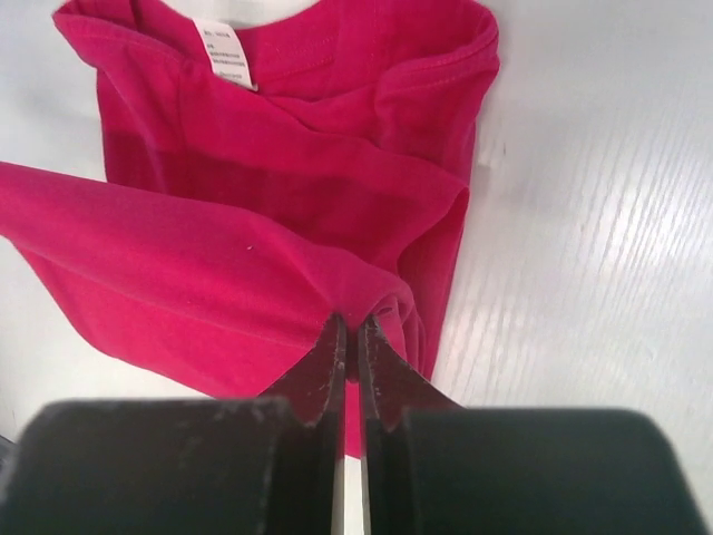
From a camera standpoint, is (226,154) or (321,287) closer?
(321,287)

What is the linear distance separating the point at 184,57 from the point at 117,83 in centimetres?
4.7

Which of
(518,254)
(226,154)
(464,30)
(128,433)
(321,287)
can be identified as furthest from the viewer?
(226,154)

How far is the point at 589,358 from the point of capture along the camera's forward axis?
21.3 cm

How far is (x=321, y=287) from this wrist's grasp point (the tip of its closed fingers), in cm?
1.7

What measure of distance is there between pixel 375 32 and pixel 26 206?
19.4cm

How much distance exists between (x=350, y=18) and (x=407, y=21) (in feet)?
0.092

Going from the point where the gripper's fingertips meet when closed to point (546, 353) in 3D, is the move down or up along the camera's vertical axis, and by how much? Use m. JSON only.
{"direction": "down", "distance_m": 0.026}

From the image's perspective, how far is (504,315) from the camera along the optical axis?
22.4cm

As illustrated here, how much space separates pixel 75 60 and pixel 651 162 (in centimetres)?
34.7

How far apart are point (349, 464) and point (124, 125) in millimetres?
268

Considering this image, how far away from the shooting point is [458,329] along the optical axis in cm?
23.6

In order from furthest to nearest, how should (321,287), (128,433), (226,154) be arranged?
(226,154)
(321,287)
(128,433)

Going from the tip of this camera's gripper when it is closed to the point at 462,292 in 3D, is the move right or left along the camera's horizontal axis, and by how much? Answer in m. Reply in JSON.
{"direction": "right", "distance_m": 0.057}

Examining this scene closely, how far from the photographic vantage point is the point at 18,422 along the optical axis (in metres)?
0.468

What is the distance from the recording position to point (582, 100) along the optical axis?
0.616 ft

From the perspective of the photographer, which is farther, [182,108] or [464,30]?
[182,108]

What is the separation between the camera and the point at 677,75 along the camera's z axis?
0.570ft

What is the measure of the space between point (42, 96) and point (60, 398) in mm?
277

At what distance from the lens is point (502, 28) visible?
0.192m

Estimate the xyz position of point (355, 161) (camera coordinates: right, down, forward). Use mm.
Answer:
(-1, -56, 226)

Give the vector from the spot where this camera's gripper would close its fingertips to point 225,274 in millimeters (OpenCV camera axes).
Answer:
(-50, -16, 22)

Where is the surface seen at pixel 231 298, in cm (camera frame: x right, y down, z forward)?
(-5.1, 1.2, 17.5)

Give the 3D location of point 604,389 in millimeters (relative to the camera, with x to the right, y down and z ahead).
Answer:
(123, 60, 214)

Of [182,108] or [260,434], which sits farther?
[182,108]

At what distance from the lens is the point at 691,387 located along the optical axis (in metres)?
0.200

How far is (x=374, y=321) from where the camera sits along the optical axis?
0.134m
